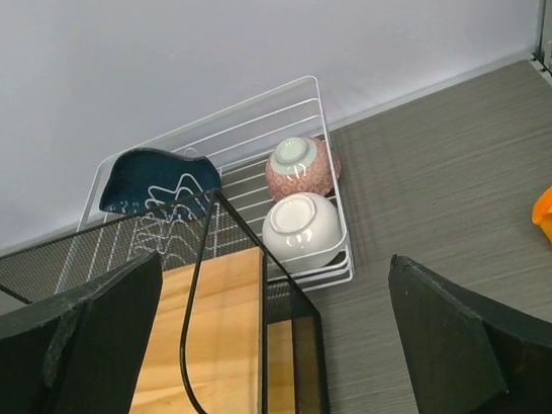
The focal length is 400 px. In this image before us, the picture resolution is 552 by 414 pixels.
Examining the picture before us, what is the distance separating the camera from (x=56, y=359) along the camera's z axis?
8.0 centimetres

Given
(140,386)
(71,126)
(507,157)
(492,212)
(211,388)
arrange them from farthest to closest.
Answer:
(71,126) → (507,157) → (492,212) → (140,386) → (211,388)

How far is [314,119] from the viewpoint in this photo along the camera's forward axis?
0.665 metres

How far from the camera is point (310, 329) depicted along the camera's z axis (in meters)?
0.454

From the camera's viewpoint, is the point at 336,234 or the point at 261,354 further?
the point at 336,234

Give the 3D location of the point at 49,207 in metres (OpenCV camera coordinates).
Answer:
(-0.467, 0.000, 0.814)

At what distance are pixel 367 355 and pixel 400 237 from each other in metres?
0.153

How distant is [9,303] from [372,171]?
71.8 cm

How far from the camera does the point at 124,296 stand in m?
0.115

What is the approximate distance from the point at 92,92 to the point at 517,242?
24.83 inches

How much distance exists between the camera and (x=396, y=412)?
1.252 feet

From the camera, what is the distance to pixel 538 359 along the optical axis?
0.203ft

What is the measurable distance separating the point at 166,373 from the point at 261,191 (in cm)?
35.8

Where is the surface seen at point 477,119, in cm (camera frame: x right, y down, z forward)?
(28.4, -12.2, 55.4)

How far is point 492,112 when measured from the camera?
1.807 feet

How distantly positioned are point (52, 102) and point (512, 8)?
0.712 meters

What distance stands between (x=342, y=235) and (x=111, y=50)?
0.427m

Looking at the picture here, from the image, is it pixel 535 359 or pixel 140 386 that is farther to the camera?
pixel 140 386

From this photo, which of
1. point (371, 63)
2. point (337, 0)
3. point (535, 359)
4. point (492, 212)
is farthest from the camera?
point (371, 63)

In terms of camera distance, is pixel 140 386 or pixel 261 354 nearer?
pixel 261 354

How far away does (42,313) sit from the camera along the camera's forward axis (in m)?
0.086

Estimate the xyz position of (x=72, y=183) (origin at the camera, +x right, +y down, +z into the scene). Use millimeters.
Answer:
(-396, -45, 770)

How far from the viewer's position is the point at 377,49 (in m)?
0.599
